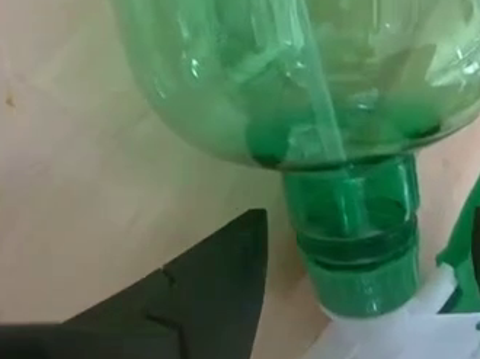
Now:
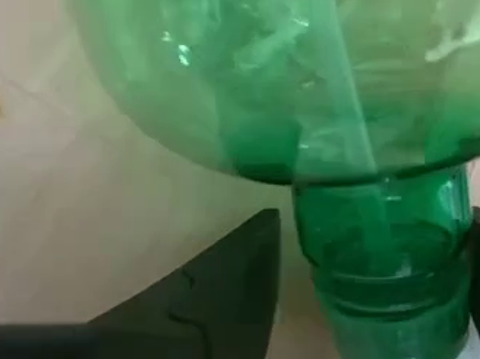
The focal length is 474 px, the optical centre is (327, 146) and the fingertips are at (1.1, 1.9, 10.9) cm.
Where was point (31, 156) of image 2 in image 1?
[36, 141]
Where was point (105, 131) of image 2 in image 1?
[101, 122]
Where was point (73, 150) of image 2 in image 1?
[72, 137]
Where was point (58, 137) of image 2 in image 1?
[60, 126]
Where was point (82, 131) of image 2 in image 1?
[80, 122]
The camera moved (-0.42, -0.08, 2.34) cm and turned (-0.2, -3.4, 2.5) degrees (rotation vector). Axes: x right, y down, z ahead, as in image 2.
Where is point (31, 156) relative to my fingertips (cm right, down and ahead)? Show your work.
In image 1: (36, 141)
Lens distortion: small
With the camera's turn undone = (36, 141) rotated by (0.2, 3.4, -2.5) degrees = (73, 151)
Parallax in x = 73 - 31 = 42 px
Pixels from centre = 73 - 327 = -254 px
Depth = (focal length * move right - pixels from centre * move ahead) / parallax = (474 * (-0.42) - (-254) * 2.34) / 42 = (-199.08 - (-594.36)) / 42 = 395.28 / 42 = 9.4 cm
Right of the camera = (x - centre x) * depth / focal length = (31 - 327) * 9.4 / 474 = -5.9 cm
Down from the camera = (y - centre y) * depth / focal length = (156 - 146) * 9.4 / 474 = 0.2 cm
From the fingertips = (right, down, depth) - fingertips = (-5.9, 0.2, 9.4) - (1.1, 1.9, 10.9) = (-7.0, -1.7, -1.5) cm
Would the fingertips close on that exact spot? no
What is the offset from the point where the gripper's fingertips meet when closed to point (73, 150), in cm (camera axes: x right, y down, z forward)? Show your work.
In image 1: (72, 137)
Lens distortion: small
With the camera's turn undone = (72, 137) rotated by (0.2, 3.4, -2.5) degrees = (107, 146)
Parallax in x = 107 - 73 = 34 px
Pixels from centre = 107 - 327 = -220 px
Depth = (focal length * move right - pixels from centre * move ahead) / parallax = (474 * (-0.42) - (-220) * 2.34) / 34 = (-199.08 - (-514.8)) / 34 = 315.72 / 34 = 9.3 cm
Right of the camera = (x - centre x) * depth / focal length = (73 - 327) * 9.3 / 474 = -5.0 cm
Down from the camera = (y - centre y) * depth / focal length = (150 - 146) * 9.3 / 474 = 0.1 cm
From the fingertips = (right, down, depth) - fingertips = (-5.0, 0.1, 9.3) - (1.1, 1.9, 10.9) = (-6.1, -1.8, -1.6) cm
Would the fingertips close on that exact spot? no
